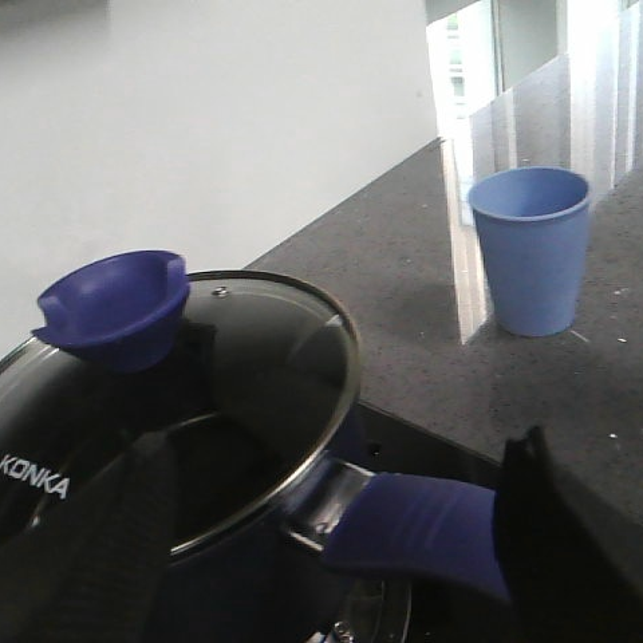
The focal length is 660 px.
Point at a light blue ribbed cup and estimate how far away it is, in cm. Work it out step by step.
Pixel: (536, 271)
Edges: (528, 168), (528, 335)
Span in pixels = 335 - 168 = 167 px
True span ≈ 12.2 cm
Distance = focal length × true span / span in pixels = 660 × 12.2 / 167 = 48.2 cm
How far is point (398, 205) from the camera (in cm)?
71.3
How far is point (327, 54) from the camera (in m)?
0.666
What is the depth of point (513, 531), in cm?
10.5
